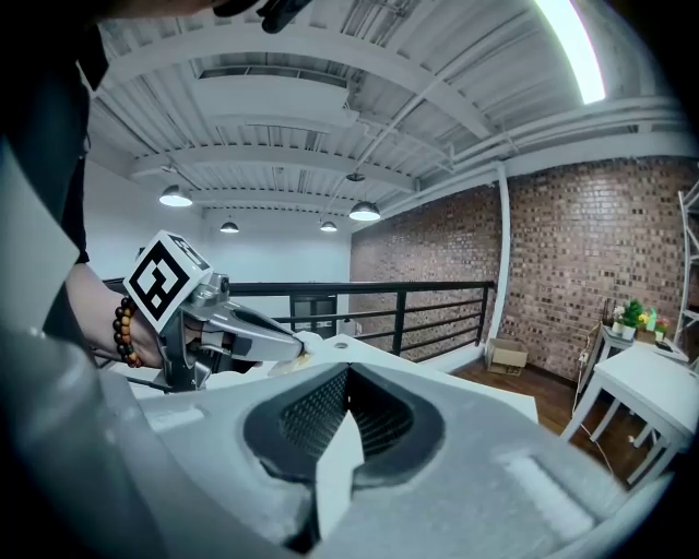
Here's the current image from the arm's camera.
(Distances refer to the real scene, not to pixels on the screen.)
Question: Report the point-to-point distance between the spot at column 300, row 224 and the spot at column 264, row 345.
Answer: 529 cm

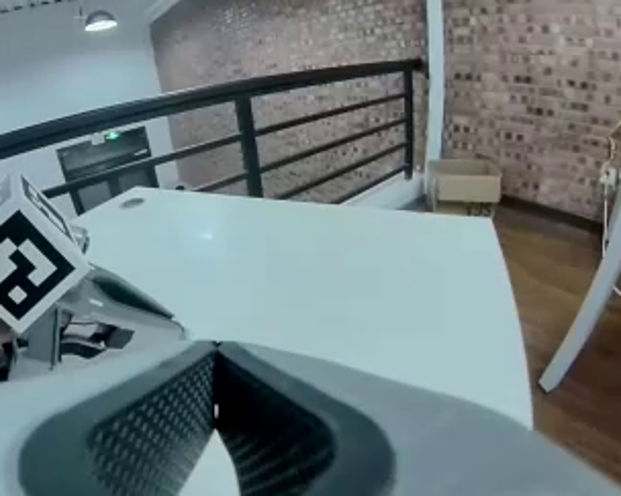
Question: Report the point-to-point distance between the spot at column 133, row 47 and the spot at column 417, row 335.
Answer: 555 cm

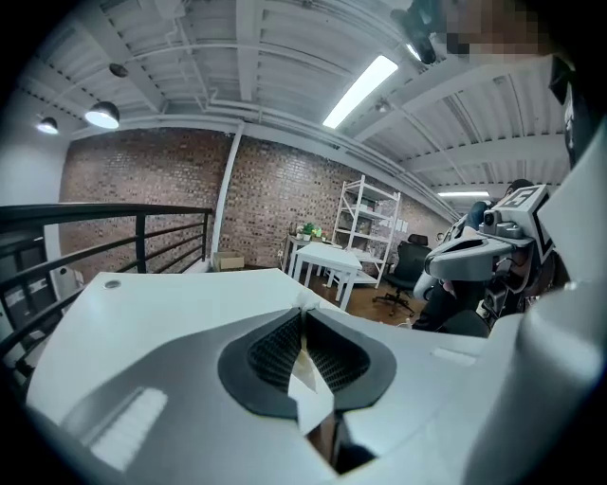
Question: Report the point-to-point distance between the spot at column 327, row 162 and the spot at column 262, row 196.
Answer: 145 cm

